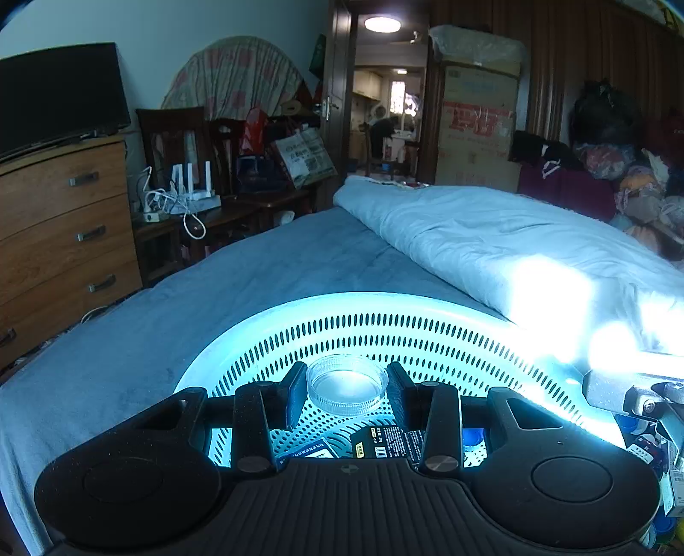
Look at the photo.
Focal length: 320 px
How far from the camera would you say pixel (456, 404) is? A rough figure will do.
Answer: Roughly 8 cm
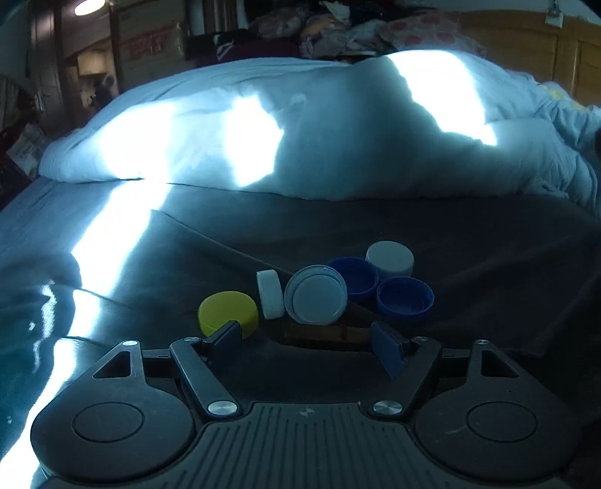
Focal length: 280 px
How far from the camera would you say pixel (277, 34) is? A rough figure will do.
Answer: Roughly 117 cm
